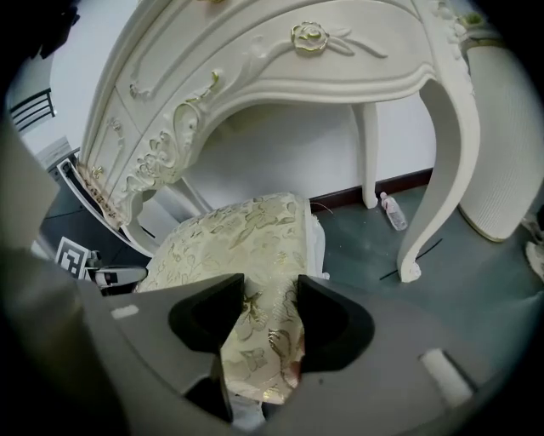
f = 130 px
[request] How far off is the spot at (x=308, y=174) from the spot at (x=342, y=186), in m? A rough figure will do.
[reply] roughly 0.20 meters
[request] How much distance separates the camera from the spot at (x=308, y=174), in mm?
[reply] roughly 588 millimeters
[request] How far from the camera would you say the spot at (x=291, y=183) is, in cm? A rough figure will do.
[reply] roughly 63 centimeters
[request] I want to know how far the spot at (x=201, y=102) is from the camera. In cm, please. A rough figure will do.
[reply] roughly 10 centimeters
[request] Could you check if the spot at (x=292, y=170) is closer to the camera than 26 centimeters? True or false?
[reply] false
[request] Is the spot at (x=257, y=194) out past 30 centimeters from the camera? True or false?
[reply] true
